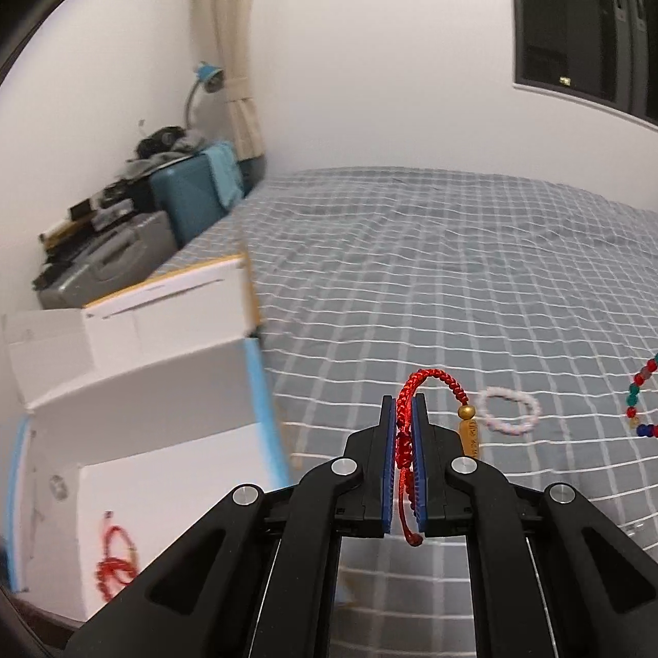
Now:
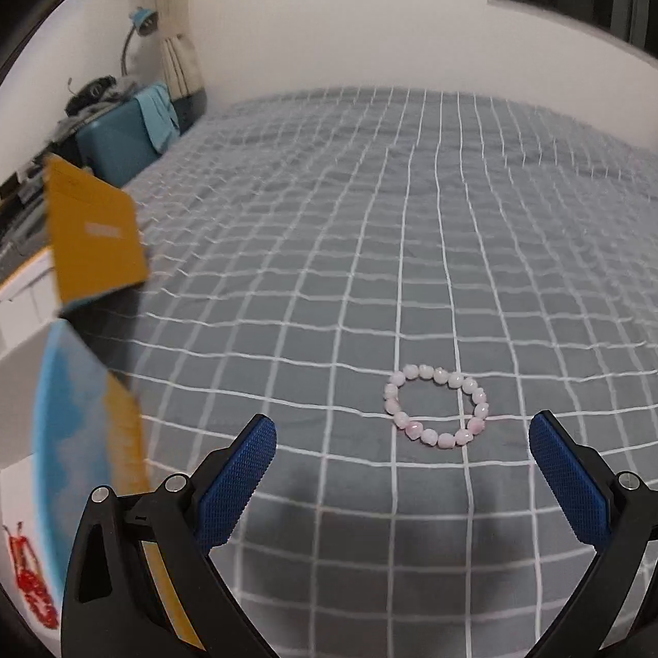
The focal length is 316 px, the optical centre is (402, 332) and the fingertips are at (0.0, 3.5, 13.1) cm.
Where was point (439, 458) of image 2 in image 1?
[513, 440]
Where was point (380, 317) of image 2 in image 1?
[464, 359]
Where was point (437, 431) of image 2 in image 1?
[510, 424]
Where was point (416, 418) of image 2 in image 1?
[496, 418]
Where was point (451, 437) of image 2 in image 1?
[519, 427]
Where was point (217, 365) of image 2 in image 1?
[352, 388]
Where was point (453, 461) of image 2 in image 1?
[521, 442]
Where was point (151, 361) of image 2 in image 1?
[288, 384]
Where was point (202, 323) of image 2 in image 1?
[330, 360]
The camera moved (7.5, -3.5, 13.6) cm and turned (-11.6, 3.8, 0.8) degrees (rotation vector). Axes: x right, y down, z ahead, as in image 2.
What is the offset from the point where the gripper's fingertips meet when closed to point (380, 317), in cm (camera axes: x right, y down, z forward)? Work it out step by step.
Same point in image 1: (464, 359)
Lens distortion: small
With the camera's turn undone = (464, 359) rotated by (11.6, -3.8, -0.8) degrees = (443, 294)
Parallax in x = 443 − 380 = 63 px
Pixels from centre = 443 − 402 = 41 px
Depth = (focal length × move right − pixels from centre × move ahead) ÷ parallax = (316 × 7.5 − 41 × 13.6) ÷ 63 = (2370 − 557.6) ÷ 63 = 1812.4 ÷ 63 = 28.8 cm
Right of the camera = (x − centre x) × depth ÷ focal length = (380 − 402) × 28.8 ÷ 316 = -2.0 cm
Down from the camera = (y − centre y) × depth ÷ focal length = (317 − 332) × 28.8 ÷ 316 = -1.4 cm
Offset = (right, down, depth) − fingertips = (-2.0, -1.4, 28.8) − (0.0, 3.5, 13.1) = (-2.0, -4.9, 15.7) cm
Between the fingers? no
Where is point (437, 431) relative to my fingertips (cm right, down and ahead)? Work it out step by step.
Same point in image 1: (510, 424)
Lens distortion: too large to triangulate
Depth ≈ 21.2 cm
Right of the camera ≈ 2.5 cm
Down from the camera ≈ 7.0 cm
Offset = (right, down, depth) − fingertips = (2.5, 7.0, 21.2) − (0.0, 3.5, 13.1) = (2.5, 3.5, 8.1) cm
Between the fingers? no
